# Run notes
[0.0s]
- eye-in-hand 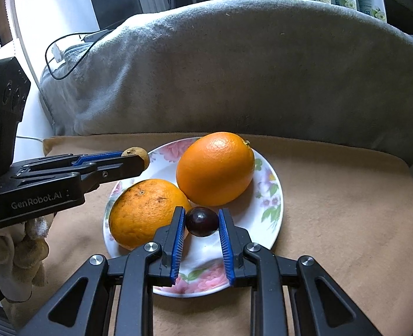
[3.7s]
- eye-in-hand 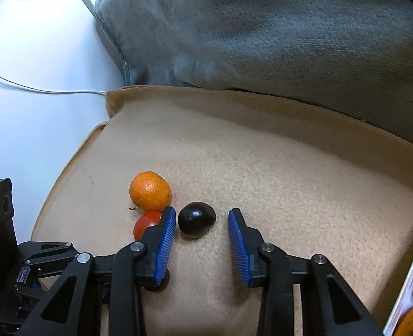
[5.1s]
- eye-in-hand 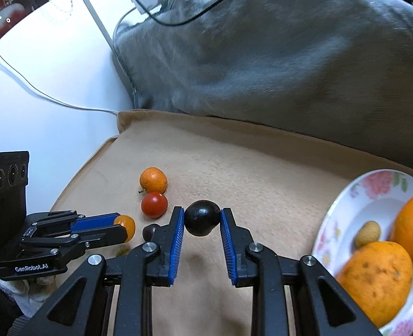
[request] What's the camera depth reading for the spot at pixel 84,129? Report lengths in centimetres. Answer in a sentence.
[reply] The spot at pixel 84,129 lies at roughly 31.7 cm from the camera.
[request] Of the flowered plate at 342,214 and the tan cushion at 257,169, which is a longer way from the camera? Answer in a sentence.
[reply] Of the flowered plate at 342,214 and the tan cushion at 257,169, the camera is farther from the tan cushion.
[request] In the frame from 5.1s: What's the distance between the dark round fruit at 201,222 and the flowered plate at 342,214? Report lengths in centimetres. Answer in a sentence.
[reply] The flowered plate at 342,214 lies at a distance from the dark round fruit at 201,222 of about 11.8 cm.
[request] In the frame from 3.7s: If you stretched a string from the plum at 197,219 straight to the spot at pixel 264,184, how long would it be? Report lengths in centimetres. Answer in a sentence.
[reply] The spot at pixel 264,184 lies at a distance from the plum at 197,219 of about 5.5 cm.
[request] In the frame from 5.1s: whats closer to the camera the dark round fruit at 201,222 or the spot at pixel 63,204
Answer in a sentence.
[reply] Between the dark round fruit at 201,222 and the spot at pixel 63,204, the one that comes first in depth is the dark round fruit at 201,222.
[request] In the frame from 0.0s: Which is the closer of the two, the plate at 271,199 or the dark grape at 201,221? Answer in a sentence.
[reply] Of the two, the plate at 271,199 and the dark grape at 201,221, the one nearest the camera is the dark grape.
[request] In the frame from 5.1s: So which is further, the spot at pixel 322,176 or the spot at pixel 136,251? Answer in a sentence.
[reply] From the camera's viewpoint, the farther of the spot at pixel 322,176 and the spot at pixel 136,251 is the spot at pixel 322,176.
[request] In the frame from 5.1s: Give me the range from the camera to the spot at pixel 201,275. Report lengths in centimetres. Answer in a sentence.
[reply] Relative to the camera, the spot at pixel 201,275 sits at a depth of 15.0 cm.
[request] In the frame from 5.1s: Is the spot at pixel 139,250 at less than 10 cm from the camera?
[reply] yes
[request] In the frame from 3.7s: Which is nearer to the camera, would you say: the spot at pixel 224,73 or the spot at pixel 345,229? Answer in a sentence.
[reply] Between the spot at pixel 224,73 and the spot at pixel 345,229, the one closer to the camera is the spot at pixel 345,229.
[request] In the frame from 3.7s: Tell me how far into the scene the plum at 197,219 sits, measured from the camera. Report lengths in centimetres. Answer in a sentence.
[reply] The depth at the plum at 197,219 is 11.8 cm.
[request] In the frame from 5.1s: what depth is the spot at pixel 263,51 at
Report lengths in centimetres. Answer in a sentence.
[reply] Measured from the camera, the spot at pixel 263,51 is 14.0 cm away.
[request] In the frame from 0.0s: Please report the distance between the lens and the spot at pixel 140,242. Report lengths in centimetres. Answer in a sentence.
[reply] From the look of it, the spot at pixel 140,242 is 11.9 cm from the camera.
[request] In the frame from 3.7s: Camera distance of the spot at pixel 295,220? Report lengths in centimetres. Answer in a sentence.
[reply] The distance from the camera to the spot at pixel 295,220 is 10.6 cm.
